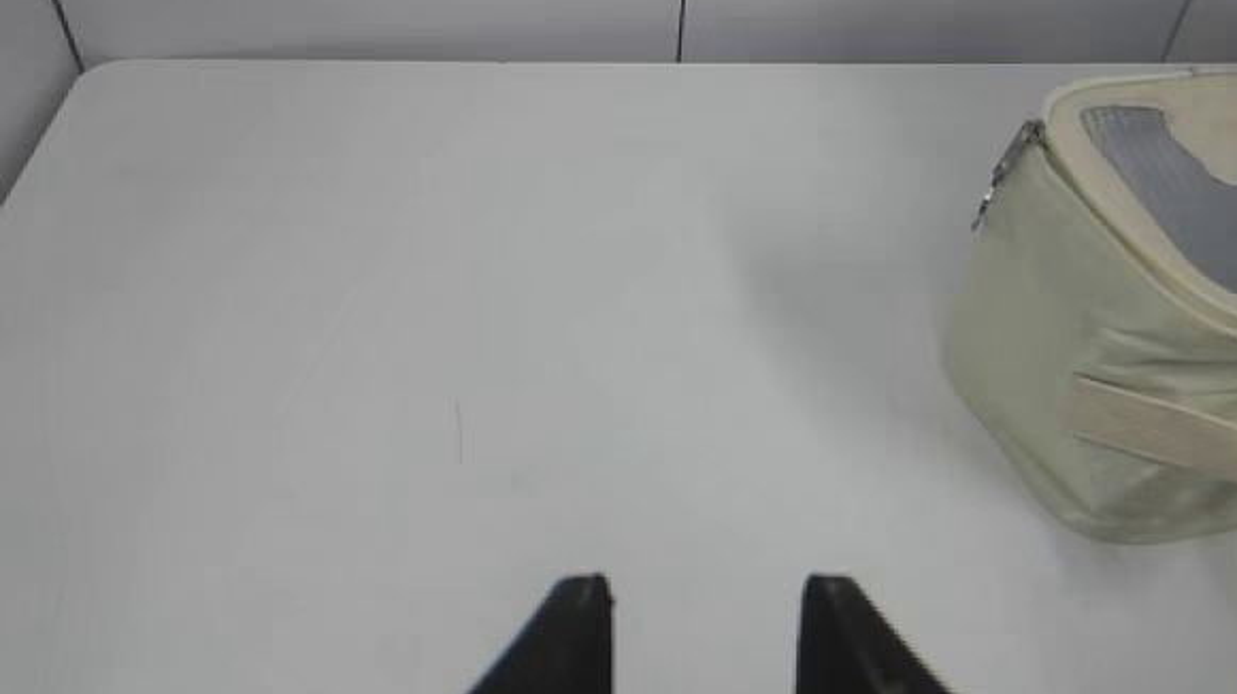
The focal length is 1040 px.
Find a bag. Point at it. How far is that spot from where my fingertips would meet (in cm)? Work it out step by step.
Where the fingertips would meet: at (705, 670), depth ≈ 12.0 cm
Bag: at (1161, 354), depth ≈ 36.8 cm
Forward = object depth - fingertip depth = 36.8 - 12.0 = 24.8 cm
Right of the fingertips ≈ 16.5 cm
Down from the fingertips ≈ -3.8 cm
Total distance = sqrt(forward^2 + right^2 + down^2) = sqrt(24.8^2 + 16.5^2 + (-3.8)^2) = 30.0 cm
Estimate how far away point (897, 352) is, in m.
0.508
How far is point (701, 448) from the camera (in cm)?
45.5
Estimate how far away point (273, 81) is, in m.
0.639
